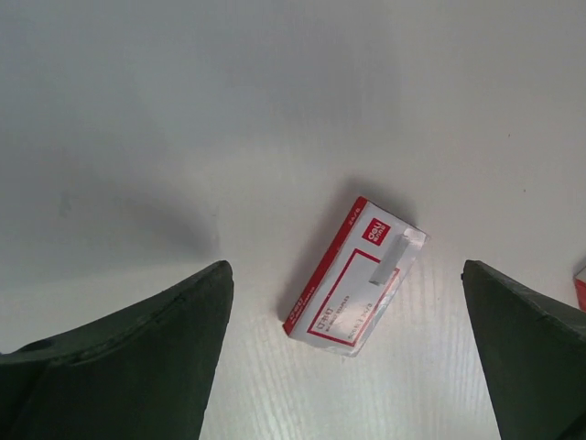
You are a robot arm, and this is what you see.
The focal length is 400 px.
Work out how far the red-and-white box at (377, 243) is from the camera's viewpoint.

It's about 17.4 cm away.

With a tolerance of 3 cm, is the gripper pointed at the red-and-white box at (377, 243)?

Yes

